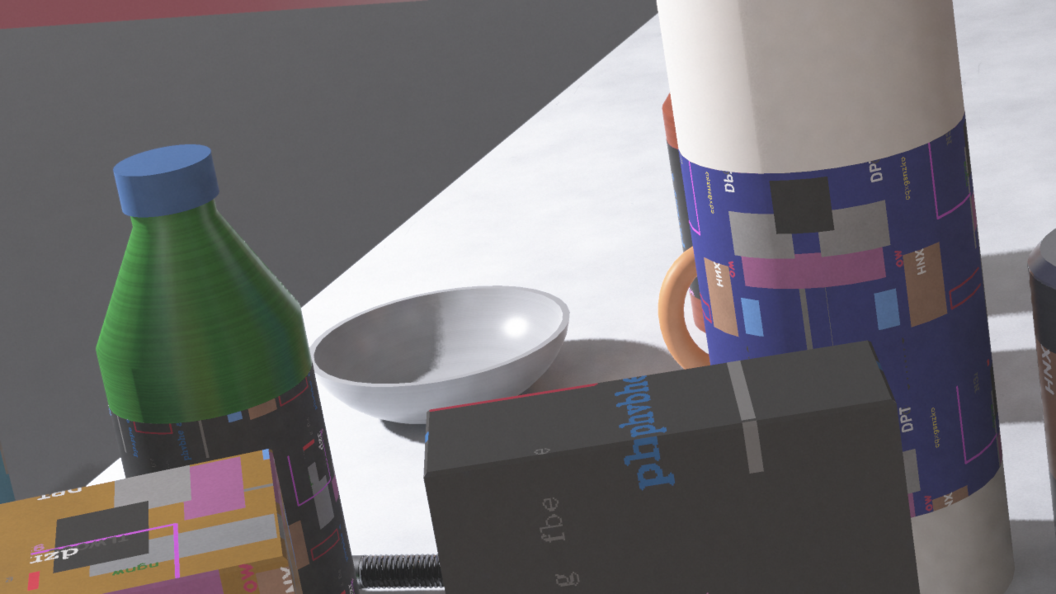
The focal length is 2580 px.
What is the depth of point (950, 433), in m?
0.79
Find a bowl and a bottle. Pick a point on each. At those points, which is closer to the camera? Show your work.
Bowl: at (440, 350), depth ~ 108.8 cm
Bottle: at (215, 355), depth ~ 77.0 cm
Compare the depths: 77.0 < 108.8
Closer to the camera: bottle
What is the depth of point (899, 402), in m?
0.78
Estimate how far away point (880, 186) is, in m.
0.76
